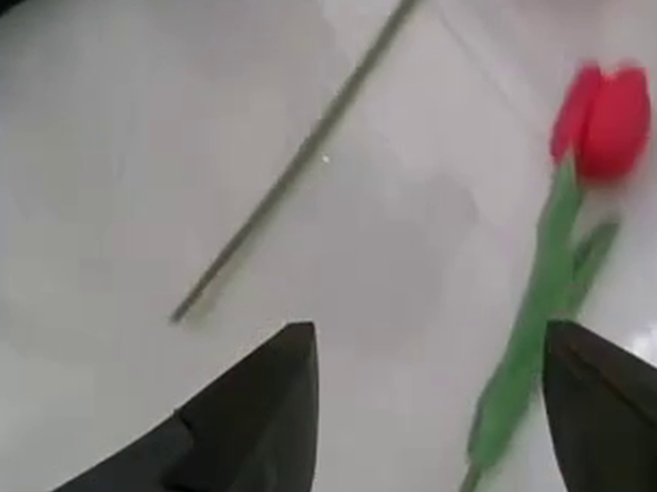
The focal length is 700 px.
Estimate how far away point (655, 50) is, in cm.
28.2
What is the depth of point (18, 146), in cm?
37.5
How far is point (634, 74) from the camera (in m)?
0.251
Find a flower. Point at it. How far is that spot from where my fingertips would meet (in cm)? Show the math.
Where the fingertips would meet: at (433, 355), depth ≈ 10.9 cm
Flower: at (603, 115), depth ≈ 24.6 cm
Ahead = object depth − fingertip depth = 24.6 − 10.9 = 13.7 cm
Right of the fingertips ≈ 7.4 cm
Down from the fingertips ≈ -6.1 cm
Total distance = √(ahead² + right² + down²) = √(13.7² + 7.4² + (-6.1)²) = 16.7 cm
